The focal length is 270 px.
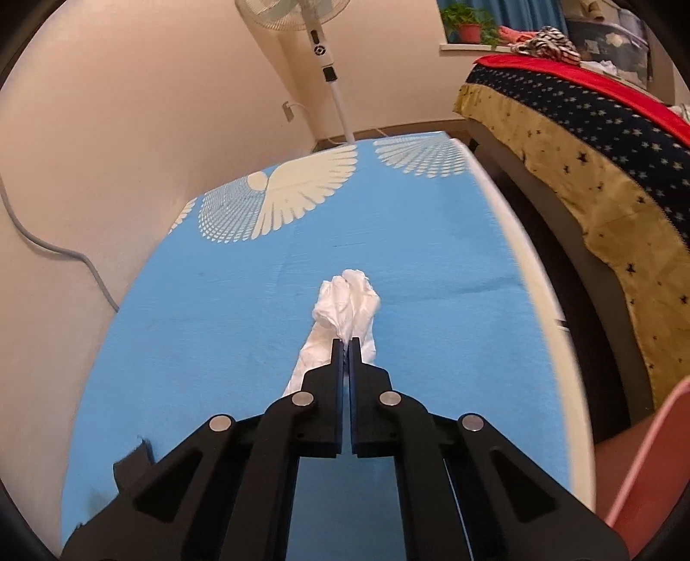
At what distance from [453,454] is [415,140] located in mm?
342

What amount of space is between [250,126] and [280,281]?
684 mm

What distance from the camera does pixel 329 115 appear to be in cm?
114.1

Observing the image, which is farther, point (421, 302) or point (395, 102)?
point (395, 102)

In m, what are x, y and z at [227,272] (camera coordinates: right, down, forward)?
(-0.119, -0.011, 0.251)

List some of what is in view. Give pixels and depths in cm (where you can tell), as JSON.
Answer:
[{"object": "fan", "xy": [321, 39]}, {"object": "white crumpled tissue", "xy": [345, 309], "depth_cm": 14.1}, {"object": "starry bed", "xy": [581, 129]}, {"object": "pink bin", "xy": [647, 465]}]

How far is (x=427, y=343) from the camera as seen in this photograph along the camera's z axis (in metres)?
0.14

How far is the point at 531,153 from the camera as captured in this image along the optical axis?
0.41 meters

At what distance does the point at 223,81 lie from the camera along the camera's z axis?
51.0 centimetres

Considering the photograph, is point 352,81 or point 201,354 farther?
point 352,81

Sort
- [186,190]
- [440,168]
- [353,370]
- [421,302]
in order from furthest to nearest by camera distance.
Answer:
1. [186,190]
2. [440,168]
3. [421,302]
4. [353,370]

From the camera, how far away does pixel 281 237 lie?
26.4 centimetres

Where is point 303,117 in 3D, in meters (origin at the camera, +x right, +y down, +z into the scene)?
(-0.198, -0.811, 1.101)

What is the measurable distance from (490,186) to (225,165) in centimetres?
57.4

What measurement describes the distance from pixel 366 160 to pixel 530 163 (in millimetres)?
407

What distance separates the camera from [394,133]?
114.5 cm

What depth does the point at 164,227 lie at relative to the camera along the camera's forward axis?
1.222 feet

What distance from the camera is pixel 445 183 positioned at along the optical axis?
0.23m
